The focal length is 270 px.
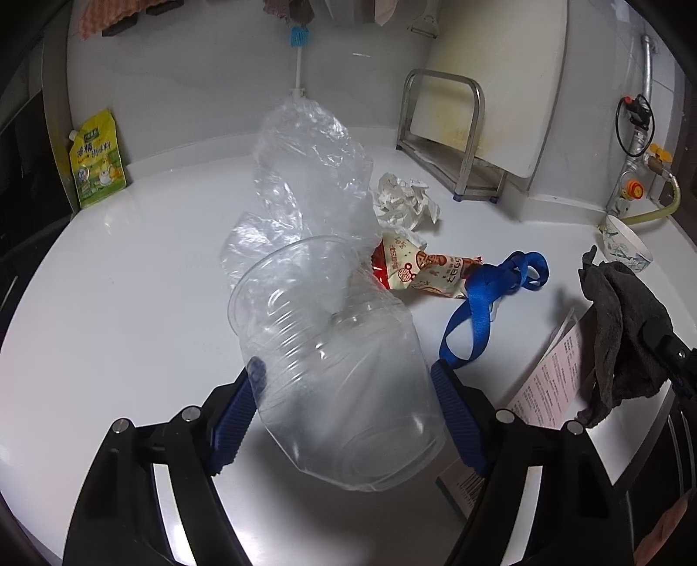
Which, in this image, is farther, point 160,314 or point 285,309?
point 160,314

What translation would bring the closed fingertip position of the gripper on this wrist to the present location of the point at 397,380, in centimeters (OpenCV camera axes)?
(1.9, -0.1, -3.4)

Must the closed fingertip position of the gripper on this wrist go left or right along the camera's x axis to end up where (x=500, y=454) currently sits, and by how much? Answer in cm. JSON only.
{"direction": "right", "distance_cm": 4.1}

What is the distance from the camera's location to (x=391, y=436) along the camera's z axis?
0.286ft

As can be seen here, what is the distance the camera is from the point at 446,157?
1.184ft

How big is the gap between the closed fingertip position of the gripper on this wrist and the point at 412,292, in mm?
98

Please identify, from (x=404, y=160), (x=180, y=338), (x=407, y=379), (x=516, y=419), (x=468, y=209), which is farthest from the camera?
(x=404, y=160)

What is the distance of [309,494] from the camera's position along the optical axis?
10.7cm

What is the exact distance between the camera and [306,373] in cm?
9.3

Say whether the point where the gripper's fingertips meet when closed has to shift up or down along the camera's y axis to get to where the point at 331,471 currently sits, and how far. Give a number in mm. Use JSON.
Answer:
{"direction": "down", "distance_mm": 31}

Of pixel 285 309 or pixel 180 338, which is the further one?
pixel 180 338

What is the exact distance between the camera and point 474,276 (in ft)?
0.599

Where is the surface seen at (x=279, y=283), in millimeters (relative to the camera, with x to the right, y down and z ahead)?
(-28, -3, 105)

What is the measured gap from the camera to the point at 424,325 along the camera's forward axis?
18.5 centimetres

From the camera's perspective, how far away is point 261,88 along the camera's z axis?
1.102 ft

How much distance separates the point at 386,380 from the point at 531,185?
35.6 centimetres

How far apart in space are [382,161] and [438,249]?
235 mm

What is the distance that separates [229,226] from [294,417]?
23.0 cm

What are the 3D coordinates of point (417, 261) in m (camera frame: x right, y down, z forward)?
(0.042, -0.018, 0.156)

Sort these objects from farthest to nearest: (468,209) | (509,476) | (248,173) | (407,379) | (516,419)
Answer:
(248,173)
(468,209)
(407,379)
(516,419)
(509,476)

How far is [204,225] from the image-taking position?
10.15 inches

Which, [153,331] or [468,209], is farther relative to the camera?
[468,209]

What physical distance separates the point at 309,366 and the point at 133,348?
161 mm

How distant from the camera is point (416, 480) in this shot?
114mm

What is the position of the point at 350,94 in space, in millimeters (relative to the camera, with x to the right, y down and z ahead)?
(4, -350, 379)

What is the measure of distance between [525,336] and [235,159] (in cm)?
49.0

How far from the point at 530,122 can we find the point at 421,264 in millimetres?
221
